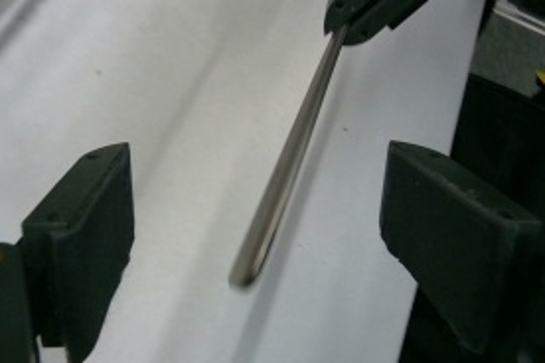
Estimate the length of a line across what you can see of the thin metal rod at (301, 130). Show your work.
Real size ≈ 12.3 cm
Opposite edges: (240, 285), (343, 27)
Size in pixels = √((343 − 240)² + (285 − 27)²) = 278 px
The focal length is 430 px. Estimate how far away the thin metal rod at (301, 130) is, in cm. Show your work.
Distance from the camera = focal length × real size ÷ size in pixels = 430 × 12.3 ÷ 278 = 19.0 cm
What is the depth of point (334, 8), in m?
0.160
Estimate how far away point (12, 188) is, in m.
0.198
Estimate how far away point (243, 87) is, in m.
0.235
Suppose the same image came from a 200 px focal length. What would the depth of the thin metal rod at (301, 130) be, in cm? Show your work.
Distance from the camera = focal length × real size ÷ size in pixels = 200 × 12.3 ÷ 278 = 8.8 cm
